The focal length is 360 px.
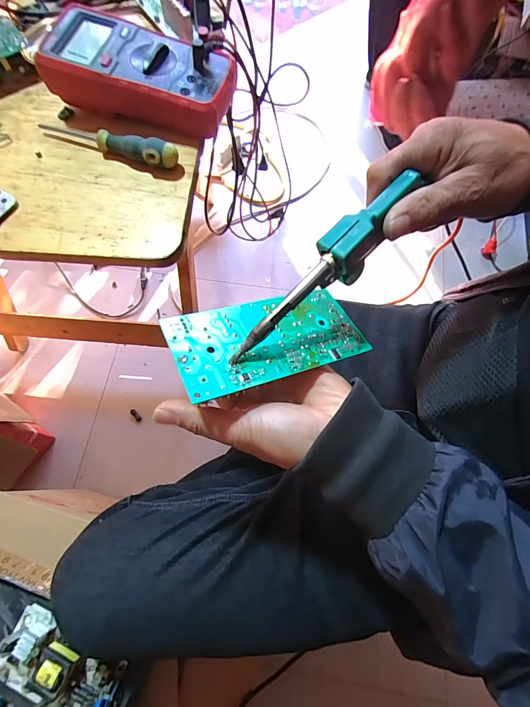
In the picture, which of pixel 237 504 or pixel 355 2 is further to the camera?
pixel 355 2

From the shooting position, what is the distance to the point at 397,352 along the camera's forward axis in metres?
0.40

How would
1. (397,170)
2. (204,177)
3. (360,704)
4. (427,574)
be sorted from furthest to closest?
(204,177) > (360,704) > (397,170) > (427,574)

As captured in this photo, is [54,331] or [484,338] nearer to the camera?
[484,338]

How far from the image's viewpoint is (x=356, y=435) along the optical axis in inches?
9.11

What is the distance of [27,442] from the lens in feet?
2.34

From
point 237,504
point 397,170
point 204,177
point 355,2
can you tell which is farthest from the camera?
point 355,2

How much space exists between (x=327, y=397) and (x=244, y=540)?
165 millimetres

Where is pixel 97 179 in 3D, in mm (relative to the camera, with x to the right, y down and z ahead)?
(-166, -172, 355)

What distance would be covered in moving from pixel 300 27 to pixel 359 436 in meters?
1.61

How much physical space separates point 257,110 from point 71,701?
63.6cm

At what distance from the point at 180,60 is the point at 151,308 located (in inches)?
23.97

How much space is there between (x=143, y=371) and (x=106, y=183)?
0.57 metres

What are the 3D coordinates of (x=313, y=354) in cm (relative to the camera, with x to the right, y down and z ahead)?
(3.6, 0.1, 26.5)

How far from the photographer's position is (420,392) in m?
0.33

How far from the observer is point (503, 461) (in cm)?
28.0

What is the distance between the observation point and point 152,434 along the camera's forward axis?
807 millimetres

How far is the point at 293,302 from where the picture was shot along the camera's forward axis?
0.24 m

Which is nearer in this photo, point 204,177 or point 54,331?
point 54,331

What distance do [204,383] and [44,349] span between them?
79.8 centimetres

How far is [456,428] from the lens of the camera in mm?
296

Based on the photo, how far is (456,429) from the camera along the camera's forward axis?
29.7 centimetres

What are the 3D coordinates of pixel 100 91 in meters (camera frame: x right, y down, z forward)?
(-0.159, -0.253, 0.346)
